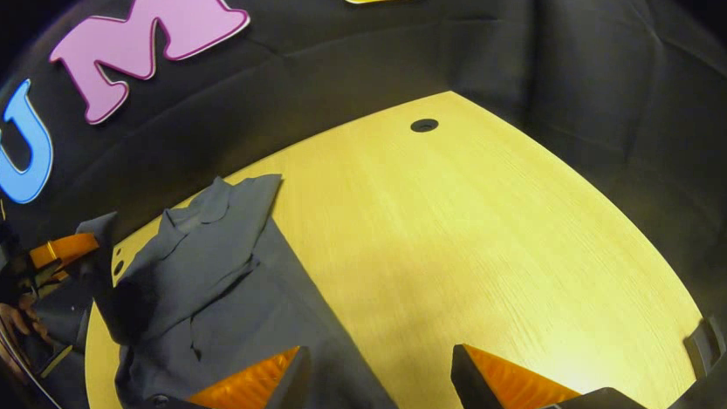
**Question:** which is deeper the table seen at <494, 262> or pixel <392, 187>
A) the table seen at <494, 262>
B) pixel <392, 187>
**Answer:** B)

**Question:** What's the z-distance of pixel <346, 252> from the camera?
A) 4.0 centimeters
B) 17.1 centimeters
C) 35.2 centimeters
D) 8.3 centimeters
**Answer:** C)

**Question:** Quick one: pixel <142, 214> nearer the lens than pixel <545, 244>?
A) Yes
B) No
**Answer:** B)

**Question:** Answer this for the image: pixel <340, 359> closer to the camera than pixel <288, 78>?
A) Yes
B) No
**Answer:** A)

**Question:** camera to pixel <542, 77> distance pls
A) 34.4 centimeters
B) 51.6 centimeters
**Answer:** B)

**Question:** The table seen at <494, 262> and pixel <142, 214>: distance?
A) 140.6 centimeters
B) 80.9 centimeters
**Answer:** B)

